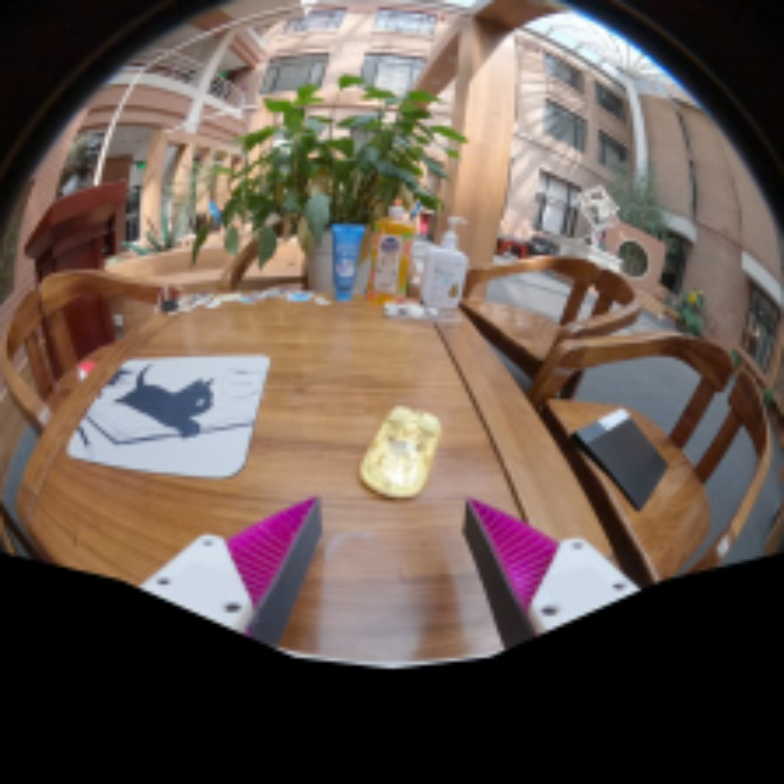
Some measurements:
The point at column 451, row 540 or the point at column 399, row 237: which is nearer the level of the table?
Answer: point at column 451, row 540
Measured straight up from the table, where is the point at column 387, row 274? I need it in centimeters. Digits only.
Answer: 6.5
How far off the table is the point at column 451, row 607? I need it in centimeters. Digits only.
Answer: 0.0
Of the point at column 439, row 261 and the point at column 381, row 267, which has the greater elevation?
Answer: point at column 439, row 261
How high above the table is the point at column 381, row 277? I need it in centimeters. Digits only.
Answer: 5.7
